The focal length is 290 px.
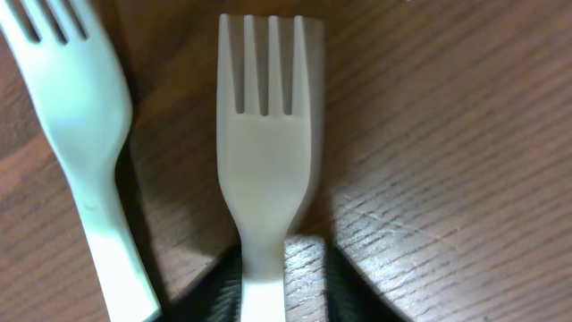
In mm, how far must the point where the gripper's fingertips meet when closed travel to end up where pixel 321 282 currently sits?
14

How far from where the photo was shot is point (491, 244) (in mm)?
92

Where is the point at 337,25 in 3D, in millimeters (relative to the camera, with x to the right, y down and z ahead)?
(13, -33, 72)

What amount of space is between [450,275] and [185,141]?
0.310ft

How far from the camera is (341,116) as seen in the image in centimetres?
7.9

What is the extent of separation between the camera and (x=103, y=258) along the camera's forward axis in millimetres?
89

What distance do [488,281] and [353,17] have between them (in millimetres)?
95

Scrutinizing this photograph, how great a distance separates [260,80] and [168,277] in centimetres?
7.2

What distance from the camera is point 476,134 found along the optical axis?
8.0cm

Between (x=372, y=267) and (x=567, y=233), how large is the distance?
0.202 feet

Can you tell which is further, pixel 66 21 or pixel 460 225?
pixel 460 225

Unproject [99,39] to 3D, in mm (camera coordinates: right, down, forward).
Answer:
(-44, -29, 69)

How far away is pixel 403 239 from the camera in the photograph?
0.091 meters

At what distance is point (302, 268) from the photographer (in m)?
0.095

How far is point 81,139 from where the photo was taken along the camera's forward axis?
7.6cm

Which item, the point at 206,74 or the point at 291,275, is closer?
the point at 206,74

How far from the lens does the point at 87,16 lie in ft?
0.224

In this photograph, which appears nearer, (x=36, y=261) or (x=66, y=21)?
(x=66, y=21)

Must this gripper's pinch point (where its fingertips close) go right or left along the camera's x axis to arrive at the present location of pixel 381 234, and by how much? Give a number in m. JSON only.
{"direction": "right", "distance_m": 0.031}

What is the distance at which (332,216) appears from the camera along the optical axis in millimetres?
89

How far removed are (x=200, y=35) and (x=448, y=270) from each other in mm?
104

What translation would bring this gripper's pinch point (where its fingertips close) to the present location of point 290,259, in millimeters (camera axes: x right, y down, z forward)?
(2, -2, -1)

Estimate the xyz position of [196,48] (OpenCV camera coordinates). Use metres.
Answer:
(-0.022, -0.028, 0.073)

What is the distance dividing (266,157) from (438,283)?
0.074 meters
